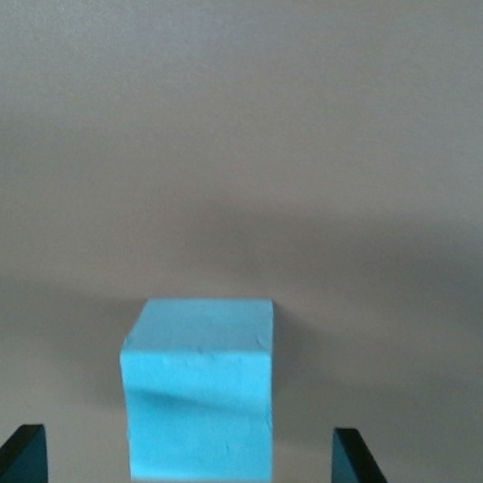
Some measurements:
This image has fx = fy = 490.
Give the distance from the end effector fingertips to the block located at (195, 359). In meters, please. 0.029 metres.
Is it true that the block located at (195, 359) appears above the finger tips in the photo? Yes.
